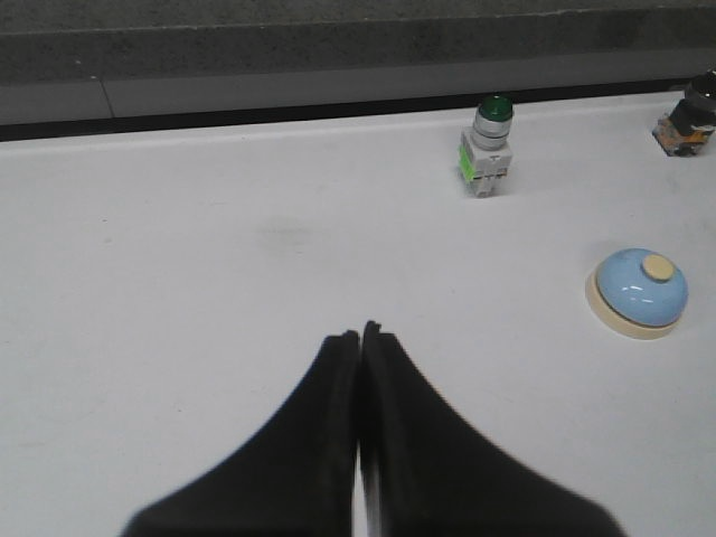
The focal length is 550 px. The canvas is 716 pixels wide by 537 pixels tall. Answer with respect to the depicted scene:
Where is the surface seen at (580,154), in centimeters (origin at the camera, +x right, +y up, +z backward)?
(19.2, 7.7, -48.0)

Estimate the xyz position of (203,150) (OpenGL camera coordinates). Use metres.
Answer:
(-0.133, 0.079, -0.468)

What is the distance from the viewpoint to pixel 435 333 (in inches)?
14.68

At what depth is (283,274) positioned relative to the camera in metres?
0.396

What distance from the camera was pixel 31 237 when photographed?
1.316 ft

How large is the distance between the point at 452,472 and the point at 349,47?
1.394ft

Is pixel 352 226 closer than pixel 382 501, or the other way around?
pixel 382 501

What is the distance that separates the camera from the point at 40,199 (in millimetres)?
423

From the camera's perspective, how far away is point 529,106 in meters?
0.518

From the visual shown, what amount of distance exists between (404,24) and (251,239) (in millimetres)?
209

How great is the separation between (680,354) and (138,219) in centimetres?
39.4

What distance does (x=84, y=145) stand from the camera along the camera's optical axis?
46.1 centimetres

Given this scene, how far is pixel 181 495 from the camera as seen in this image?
6.0cm

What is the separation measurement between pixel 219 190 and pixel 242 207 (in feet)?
0.085

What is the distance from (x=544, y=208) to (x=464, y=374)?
16.5 cm

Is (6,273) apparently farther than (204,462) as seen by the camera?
Yes

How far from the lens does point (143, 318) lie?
14.42 inches

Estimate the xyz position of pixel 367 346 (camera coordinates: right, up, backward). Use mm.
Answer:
(2, -21, -113)

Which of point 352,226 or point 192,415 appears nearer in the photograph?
point 192,415

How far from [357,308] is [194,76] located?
22.9 centimetres

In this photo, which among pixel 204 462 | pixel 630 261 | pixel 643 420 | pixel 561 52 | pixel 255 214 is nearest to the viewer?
pixel 204 462

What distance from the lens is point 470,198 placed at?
17.88 inches

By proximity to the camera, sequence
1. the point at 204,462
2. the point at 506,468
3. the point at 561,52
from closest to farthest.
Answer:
the point at 506,468 < the point at 204,462 < the point at 561,52
